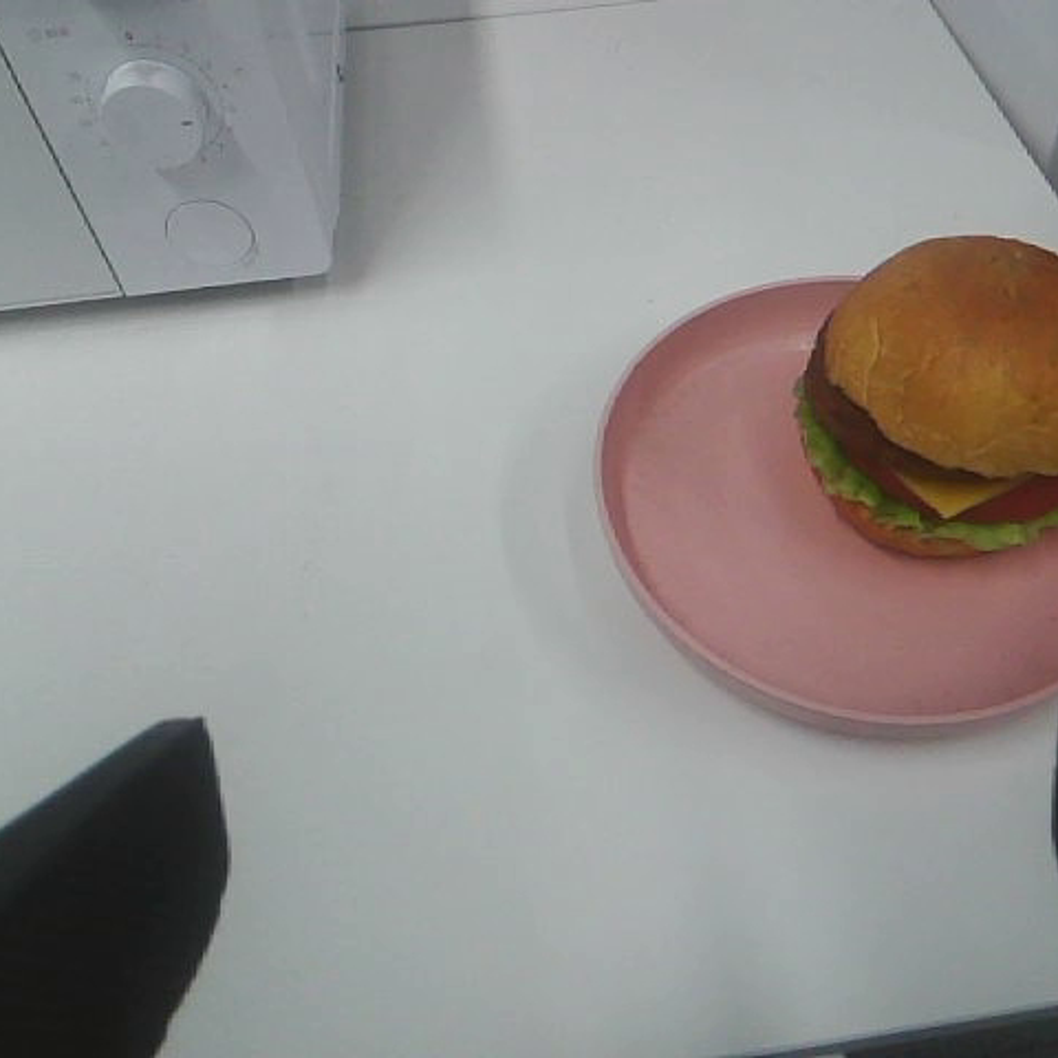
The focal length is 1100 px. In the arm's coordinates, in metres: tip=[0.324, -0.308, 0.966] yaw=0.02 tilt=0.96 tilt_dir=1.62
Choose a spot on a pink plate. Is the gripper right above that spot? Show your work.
Pink plate: pixel (735, 519)
Spot straight below the gripper: below the picture
Offset right in the picture ~ 0.043 m
Offset up in the picture ~ 0.185 m
Picture right, in the arm's axes = (cos(yaw), sin(yaw)) = (cos(0.02), sin(0.02)) = (1.000, 0.020)
Picture up, in the arm's axes = (-sin(yaw), cos(yaw)) = (-0.020, 1.000)
Move = offset right * picture right + offset up * picture up = 0.043 * (1.000, 0.020) + 0.185 * (-0.020, 1.000) = (0.039, 0.186) m
New position = tip + move = (0.324, -0.308) + (0.039, 0.186) = (0.363, -0.122) m
Length of the move = sqrt(0.039**2 + 0.186**2) = 0.190 m
Lined up (within 0.02 m)? 0.190 >= 0.02, so no
